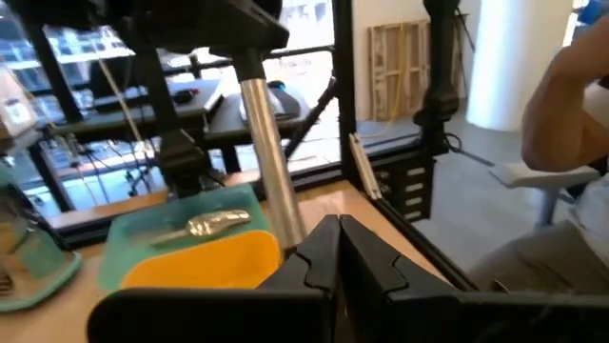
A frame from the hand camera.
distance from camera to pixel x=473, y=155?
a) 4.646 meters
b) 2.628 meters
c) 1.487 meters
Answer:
b
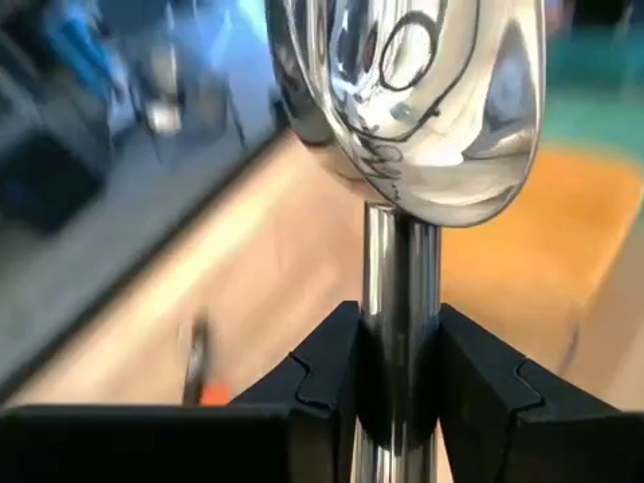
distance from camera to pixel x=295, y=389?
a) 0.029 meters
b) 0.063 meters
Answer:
b
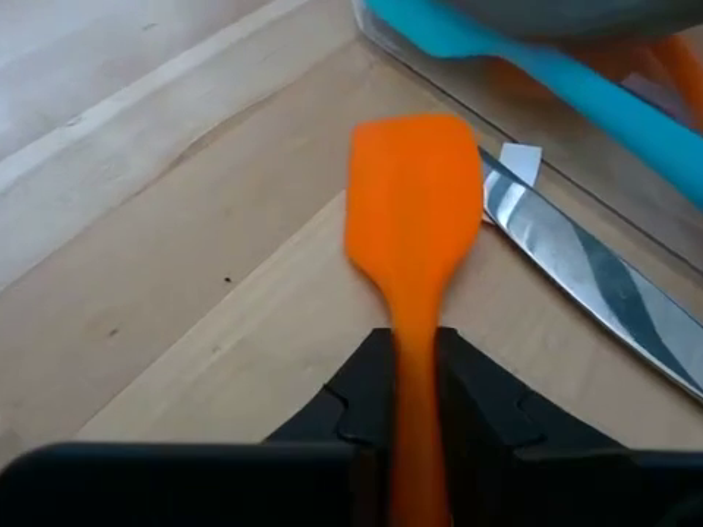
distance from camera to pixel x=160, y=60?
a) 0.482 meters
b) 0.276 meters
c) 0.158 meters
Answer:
c
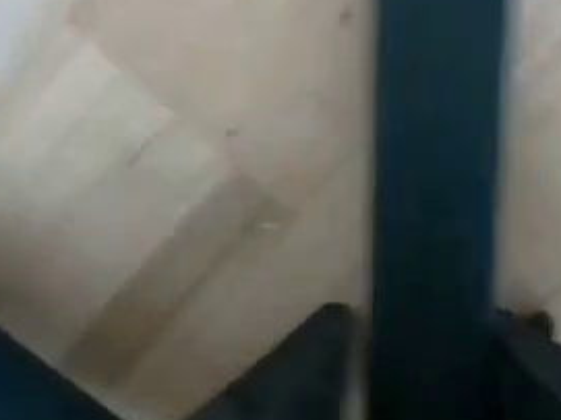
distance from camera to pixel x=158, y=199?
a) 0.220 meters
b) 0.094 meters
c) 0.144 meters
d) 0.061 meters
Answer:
b
